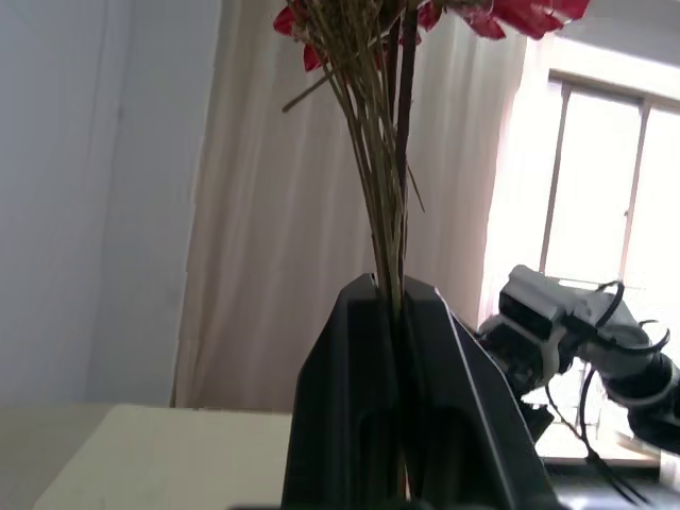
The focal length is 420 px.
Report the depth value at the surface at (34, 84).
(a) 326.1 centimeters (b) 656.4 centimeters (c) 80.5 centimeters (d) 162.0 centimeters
c
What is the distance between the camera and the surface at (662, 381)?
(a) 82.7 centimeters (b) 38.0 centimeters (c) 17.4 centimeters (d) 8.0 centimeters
b
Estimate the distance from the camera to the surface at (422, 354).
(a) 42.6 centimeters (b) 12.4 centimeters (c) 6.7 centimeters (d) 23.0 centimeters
c
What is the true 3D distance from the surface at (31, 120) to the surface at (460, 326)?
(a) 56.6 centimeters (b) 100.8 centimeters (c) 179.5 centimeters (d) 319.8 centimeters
b
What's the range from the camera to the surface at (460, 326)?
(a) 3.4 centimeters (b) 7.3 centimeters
b
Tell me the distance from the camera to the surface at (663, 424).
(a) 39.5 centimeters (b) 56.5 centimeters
a
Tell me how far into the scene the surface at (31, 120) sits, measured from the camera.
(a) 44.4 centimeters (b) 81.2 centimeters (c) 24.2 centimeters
b
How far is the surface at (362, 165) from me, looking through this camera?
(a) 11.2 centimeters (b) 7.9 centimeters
b
